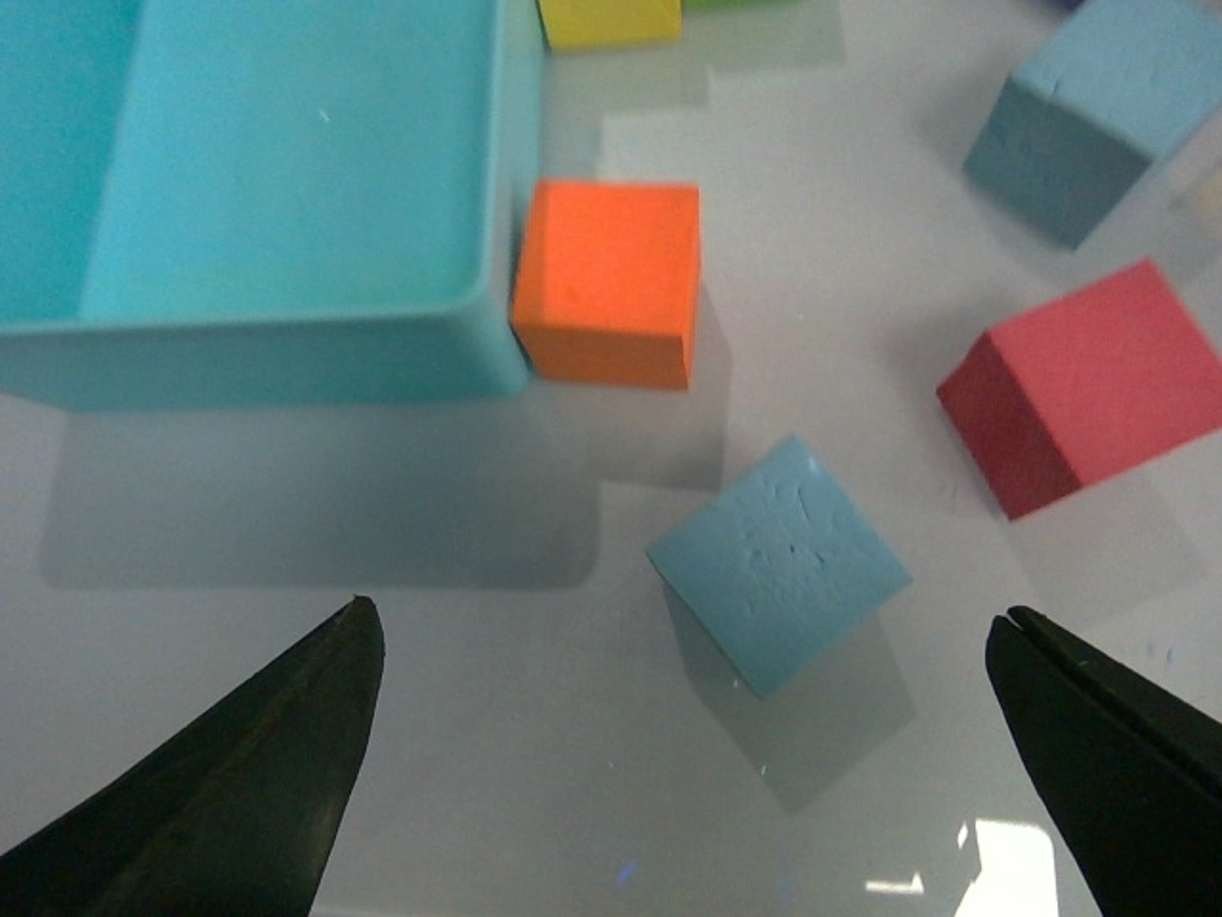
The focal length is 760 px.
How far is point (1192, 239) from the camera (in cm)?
31.5
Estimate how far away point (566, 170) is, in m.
0.35
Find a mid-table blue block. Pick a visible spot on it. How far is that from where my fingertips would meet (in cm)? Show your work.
Where the fingertips would meet: at (676, 629), depth ≈ 10.2 cm
Mid-table blue block: at (1098, 106), depth ≈ 26.1 cm
Forward = object depth - fingertip depth = 26.1 - 10.2 = 15.9 cm
Right of the fingertips ≈ 16.0 cm
Down from the fingertips ≈ -14.7 cm
Total distance = sqrt(forward^2 + right^2 + down^2) = sqrt(15.9^2 + 16.0^2 + (-14.7)^2) = 26.9 cm
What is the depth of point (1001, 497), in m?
0.29
